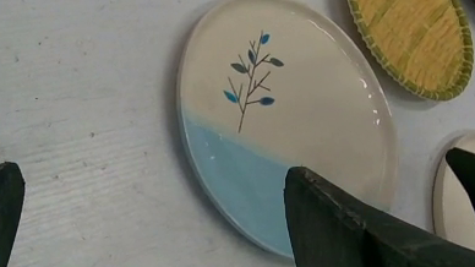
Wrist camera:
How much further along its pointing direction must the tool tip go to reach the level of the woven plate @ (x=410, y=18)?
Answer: 30.4 centimeters
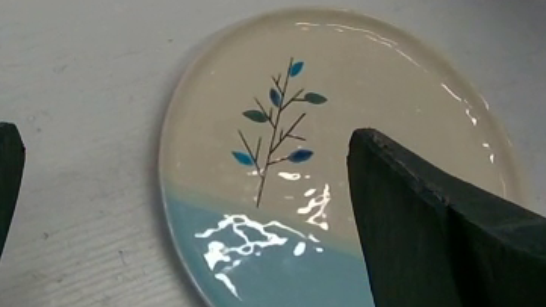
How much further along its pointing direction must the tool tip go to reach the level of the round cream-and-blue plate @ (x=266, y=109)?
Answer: 11.0 centimeters
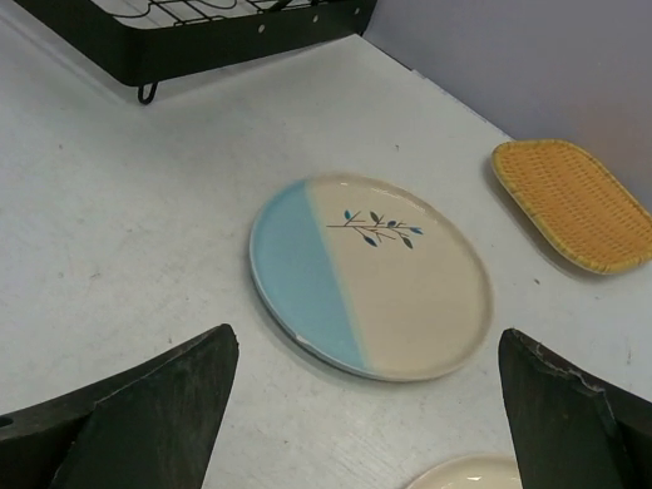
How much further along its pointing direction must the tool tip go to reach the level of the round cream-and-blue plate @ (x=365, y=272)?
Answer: 17.6 centimeters
